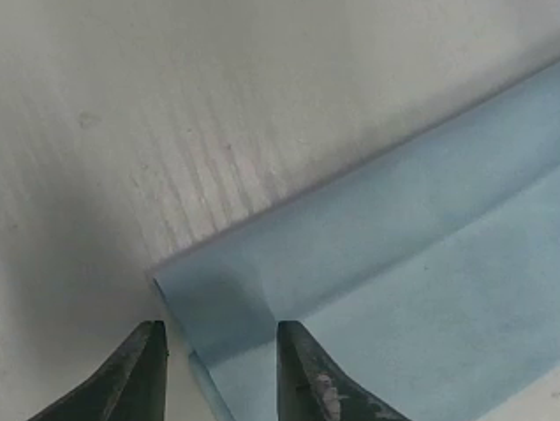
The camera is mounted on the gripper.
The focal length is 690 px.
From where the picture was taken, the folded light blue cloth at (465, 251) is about 7 inches away.
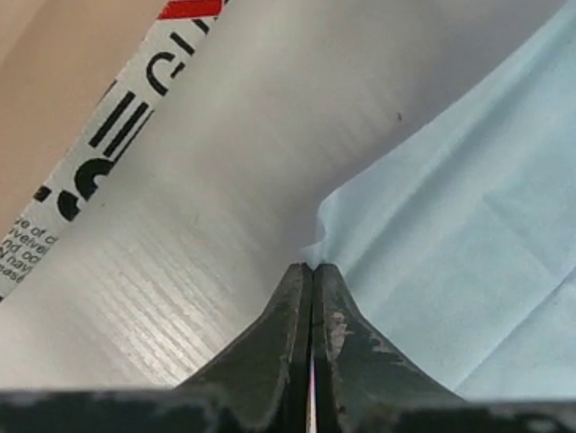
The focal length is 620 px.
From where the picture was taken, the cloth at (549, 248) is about 7 inches away.
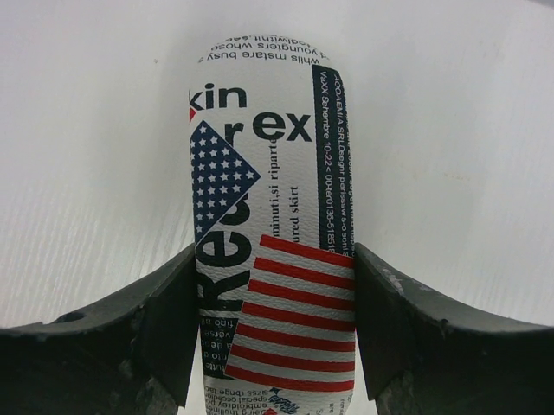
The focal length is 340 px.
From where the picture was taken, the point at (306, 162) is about 5 inches away.
